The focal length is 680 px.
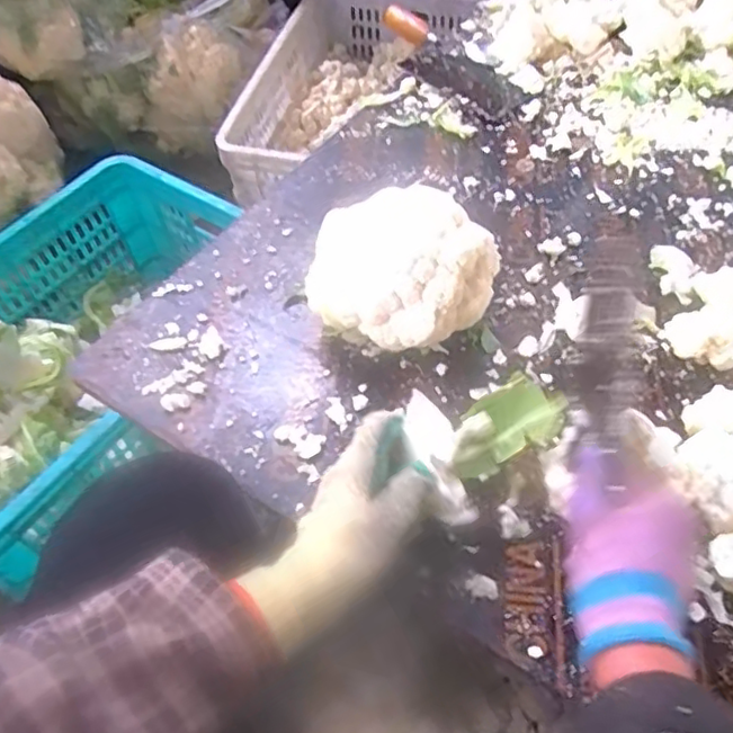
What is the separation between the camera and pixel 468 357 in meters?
0.636

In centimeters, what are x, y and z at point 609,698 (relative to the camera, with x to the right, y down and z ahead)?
(12.5, 17.1, 34.1)

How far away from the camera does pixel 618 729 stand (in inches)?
12.93

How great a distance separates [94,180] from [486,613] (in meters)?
0.838

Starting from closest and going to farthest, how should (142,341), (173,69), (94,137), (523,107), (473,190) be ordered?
(142,341) → (473,190) → (523,107) → (173,69) → (94,137)

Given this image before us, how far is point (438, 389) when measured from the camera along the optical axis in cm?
61.6

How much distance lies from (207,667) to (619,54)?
35.92 inches

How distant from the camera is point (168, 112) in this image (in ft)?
4.432

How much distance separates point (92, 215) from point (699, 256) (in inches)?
32.60

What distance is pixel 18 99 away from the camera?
1.213 m

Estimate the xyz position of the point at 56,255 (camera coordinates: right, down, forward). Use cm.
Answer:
(-45.8, -16.4, 103.1)

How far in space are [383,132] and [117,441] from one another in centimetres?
48.3

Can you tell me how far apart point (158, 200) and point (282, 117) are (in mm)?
326

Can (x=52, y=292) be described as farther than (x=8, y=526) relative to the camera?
Yes

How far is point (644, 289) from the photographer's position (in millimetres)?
679

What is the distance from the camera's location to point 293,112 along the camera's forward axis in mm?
1241

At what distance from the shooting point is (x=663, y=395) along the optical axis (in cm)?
60.4

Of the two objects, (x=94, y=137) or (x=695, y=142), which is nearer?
(x=695, y=142)

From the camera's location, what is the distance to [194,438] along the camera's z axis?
0.602 metres

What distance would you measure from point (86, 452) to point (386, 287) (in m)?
0.389

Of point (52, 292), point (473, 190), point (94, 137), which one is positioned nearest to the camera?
point (473, 190)

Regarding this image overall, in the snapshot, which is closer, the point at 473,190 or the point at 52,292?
the point at 473,190

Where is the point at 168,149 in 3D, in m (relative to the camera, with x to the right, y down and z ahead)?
(-0.410, -0.449, 1.446)
